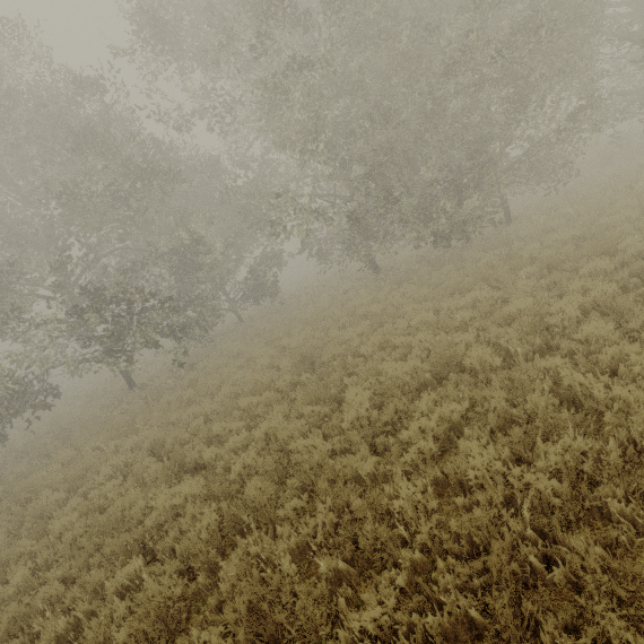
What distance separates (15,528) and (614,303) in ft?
45.3

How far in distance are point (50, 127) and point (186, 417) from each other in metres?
12.5

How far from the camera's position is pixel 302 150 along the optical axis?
13.8m

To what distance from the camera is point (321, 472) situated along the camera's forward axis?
18.4 feet

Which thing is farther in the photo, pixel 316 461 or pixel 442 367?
pixel 442 367

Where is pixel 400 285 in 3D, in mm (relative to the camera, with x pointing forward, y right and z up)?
(16053, 3524, 1647)

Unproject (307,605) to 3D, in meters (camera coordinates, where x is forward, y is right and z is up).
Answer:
(3.50, -0.13, -2.70)

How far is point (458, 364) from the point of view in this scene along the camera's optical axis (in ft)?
23.1

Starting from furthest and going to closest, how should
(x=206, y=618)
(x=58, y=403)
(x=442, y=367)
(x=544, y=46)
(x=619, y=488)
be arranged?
1. (x=58, y=403)
2. (x=544, y=46)
3. (x=442, y=367)
4. (x=206, y=618)
5. (x=619, y=488)

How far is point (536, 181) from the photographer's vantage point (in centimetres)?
1767

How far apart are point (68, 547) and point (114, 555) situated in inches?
64.8

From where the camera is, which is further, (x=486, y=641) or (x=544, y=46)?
(x=544, y=46)

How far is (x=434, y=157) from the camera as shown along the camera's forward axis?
1320 centimetres

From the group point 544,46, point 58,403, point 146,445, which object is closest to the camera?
point 146,445

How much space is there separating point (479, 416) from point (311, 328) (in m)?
9.66

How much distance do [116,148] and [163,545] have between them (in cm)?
1357

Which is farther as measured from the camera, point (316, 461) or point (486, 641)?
point (316, 461)

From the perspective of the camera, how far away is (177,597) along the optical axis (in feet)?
16.5

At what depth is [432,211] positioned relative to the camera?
47.8ft

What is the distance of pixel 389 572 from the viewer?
3753 millimetres

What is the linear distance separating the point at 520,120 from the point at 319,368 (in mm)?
12302

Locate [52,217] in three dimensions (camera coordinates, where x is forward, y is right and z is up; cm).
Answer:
(1527, -1124, 437)

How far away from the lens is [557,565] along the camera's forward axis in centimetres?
326
